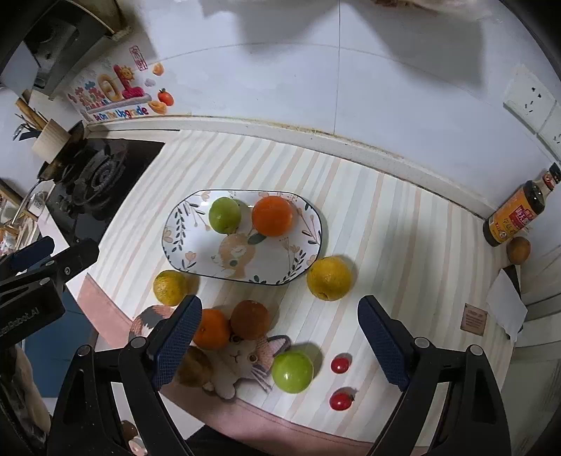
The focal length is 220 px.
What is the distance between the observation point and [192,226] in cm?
38.1

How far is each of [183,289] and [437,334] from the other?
42.3 centimetres

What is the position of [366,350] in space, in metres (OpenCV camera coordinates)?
(0.131, 0.167, 0.274)

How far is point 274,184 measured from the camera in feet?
1.337

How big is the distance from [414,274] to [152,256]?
1.582 feet

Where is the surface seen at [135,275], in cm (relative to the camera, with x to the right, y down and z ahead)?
(-28.8, 7.5, 36.3)

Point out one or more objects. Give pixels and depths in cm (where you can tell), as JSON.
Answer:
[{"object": "sauce bottle", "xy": [514, 210]}, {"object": "brownish fruit", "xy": [250, 319], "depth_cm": 26.7}, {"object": "floral oval plate", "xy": [196, 260], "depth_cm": 35.1}, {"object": "cat-shaped mat", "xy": [238, 358], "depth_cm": 29.0}, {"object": "orange", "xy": [272, 216], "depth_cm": 31.8}, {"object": "brown fruit", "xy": [518, 250]}]

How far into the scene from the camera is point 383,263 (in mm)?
324

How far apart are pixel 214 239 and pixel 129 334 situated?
10.28 inches

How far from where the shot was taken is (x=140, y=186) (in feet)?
1.504

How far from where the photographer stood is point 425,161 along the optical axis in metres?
0.328

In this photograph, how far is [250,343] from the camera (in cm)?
29.9

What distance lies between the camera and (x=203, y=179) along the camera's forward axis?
436mm

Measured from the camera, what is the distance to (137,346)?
65mm

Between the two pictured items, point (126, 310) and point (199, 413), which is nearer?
point (199, 413)

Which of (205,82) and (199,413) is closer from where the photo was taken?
(199,413)

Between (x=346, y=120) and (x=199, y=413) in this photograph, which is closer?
(x=199, y=413)

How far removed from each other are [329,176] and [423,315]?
30.7 cm
